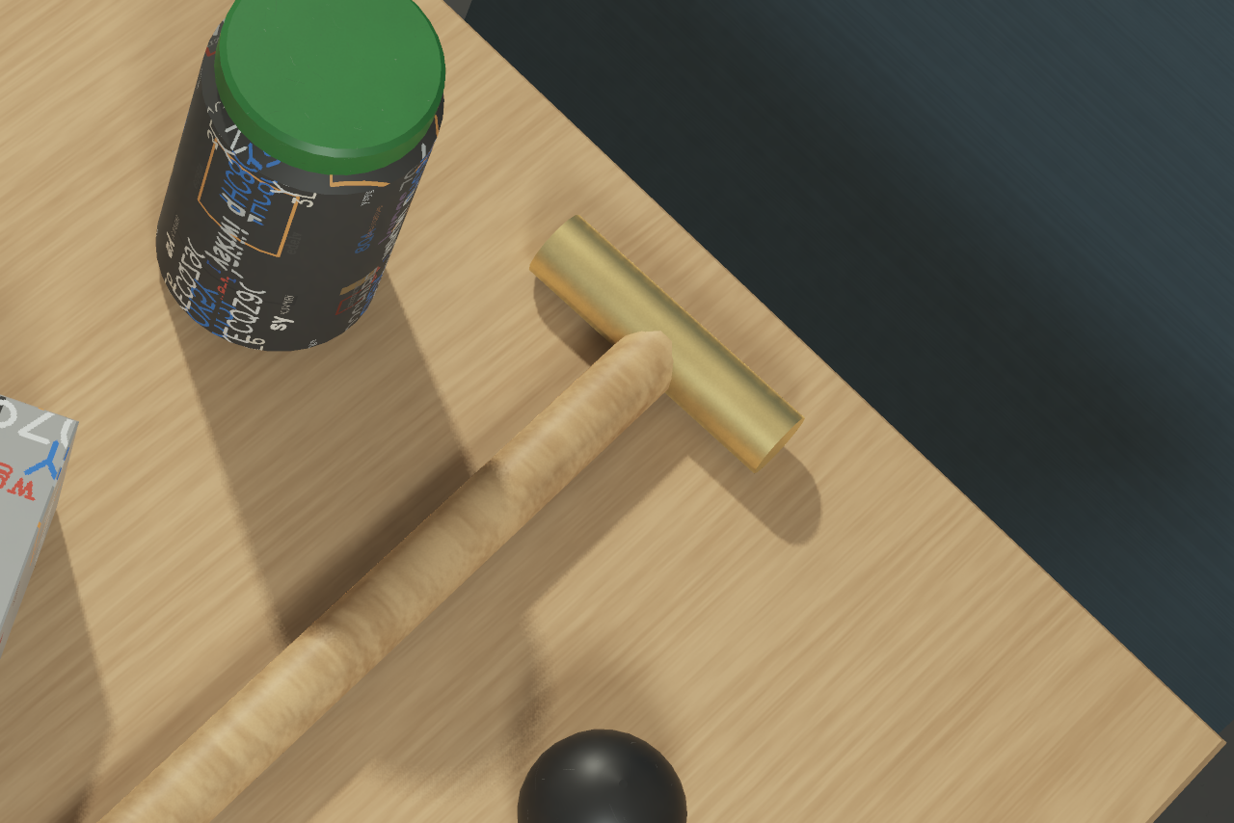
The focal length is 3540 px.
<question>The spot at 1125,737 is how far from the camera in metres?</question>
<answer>1.26 m</answer>
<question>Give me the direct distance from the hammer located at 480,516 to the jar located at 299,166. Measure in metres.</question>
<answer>0.15 m</answer>
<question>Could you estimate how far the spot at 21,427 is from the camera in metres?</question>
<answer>1.13 m</answer>
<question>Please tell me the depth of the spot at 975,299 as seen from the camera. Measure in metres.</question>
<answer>1.67 m</answer>
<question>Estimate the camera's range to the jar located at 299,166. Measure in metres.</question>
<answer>1.14 m</answer>
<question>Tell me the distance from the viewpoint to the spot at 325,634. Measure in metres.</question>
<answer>1.17 m</answer>
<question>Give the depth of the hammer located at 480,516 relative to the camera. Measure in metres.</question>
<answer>1.21 m</answer>
